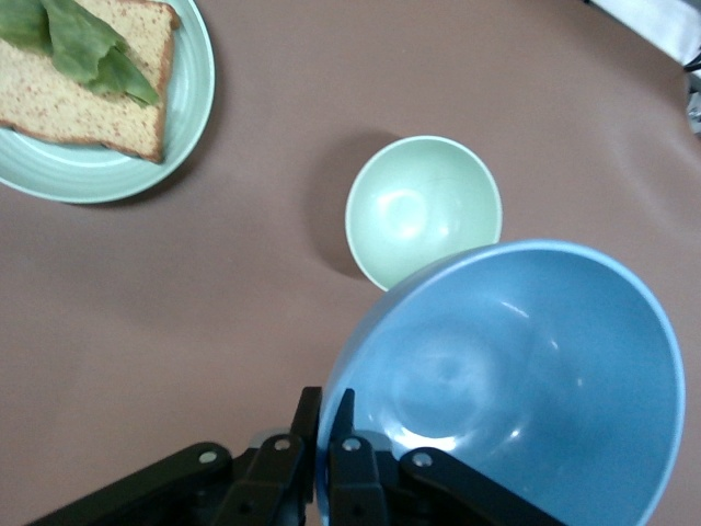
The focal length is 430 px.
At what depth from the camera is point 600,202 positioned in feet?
1.462

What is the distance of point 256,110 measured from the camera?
1.178ft

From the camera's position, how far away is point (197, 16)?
0.317 meters

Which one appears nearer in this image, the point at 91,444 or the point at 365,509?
the point at 365,509

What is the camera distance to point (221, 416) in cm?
38.9

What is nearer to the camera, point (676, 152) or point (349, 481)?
point (349, 481)

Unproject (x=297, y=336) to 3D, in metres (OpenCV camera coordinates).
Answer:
(-0.053, 0.064, 0.395)

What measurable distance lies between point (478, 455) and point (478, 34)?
0.365m

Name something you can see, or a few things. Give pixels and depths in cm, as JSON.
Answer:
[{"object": "mint plate", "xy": [192, 122], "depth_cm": 33.3}, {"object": "blue bowl", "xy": [515, 374], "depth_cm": 19.6}, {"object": "paler mint bowl", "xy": [424, 209], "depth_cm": 39.3}]

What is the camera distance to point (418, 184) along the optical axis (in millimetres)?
387

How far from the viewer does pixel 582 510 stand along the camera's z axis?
0.167m

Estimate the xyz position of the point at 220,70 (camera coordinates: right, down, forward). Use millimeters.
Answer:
(-110, -163, 348)

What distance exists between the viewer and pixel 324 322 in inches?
15.70

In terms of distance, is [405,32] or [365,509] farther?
[405,32]

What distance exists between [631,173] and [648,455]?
38.5cm

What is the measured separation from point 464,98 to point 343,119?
119 mm

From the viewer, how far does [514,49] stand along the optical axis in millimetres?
401

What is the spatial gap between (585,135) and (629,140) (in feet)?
0.178
